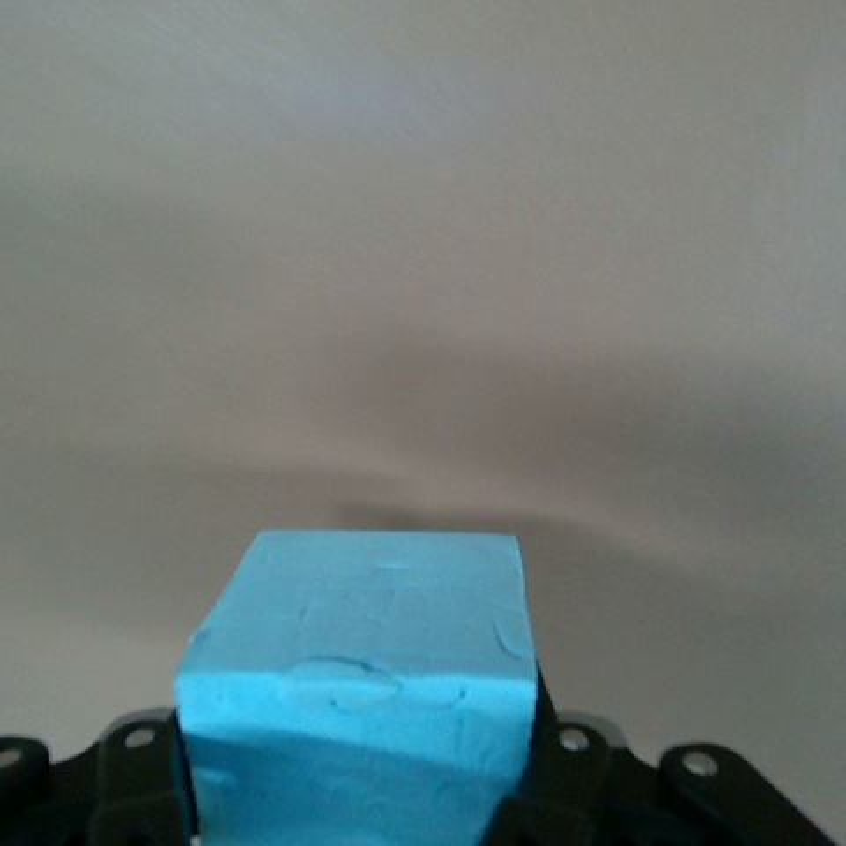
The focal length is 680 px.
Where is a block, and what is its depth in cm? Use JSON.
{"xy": [358, 674], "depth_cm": 11.3}
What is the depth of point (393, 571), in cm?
14.5
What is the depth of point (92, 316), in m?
0.205
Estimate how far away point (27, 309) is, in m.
0.206
